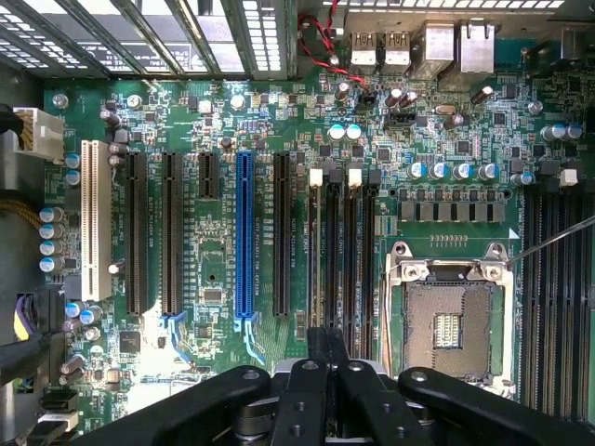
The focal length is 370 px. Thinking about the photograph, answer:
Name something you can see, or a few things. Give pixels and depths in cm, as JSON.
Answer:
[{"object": "empty processor socket", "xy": [447, 321], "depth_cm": 20.8}]

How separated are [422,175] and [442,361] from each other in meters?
0.11

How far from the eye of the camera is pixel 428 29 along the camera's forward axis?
0.18m

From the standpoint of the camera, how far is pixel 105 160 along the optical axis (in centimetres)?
19.6

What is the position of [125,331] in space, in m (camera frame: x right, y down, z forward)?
(-0.098, 0.060, 0.208)

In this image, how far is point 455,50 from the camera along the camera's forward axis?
0.18 meters

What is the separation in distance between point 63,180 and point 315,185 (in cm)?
14.2

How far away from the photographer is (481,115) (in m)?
0.21

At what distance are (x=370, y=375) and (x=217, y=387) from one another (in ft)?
0.14

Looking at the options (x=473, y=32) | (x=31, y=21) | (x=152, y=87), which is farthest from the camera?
(x=152, y=87)

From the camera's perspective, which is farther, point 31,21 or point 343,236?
point 343,236

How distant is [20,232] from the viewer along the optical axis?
0.20 meters

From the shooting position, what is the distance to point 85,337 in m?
0.21

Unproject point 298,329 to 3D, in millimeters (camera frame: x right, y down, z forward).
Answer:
(1, 58, 208)

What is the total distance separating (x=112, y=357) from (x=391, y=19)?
0.23 meters

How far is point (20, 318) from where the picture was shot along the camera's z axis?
17.3 centimetres

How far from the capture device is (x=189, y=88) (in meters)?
0.21

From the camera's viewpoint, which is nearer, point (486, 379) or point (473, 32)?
point (473, 32)
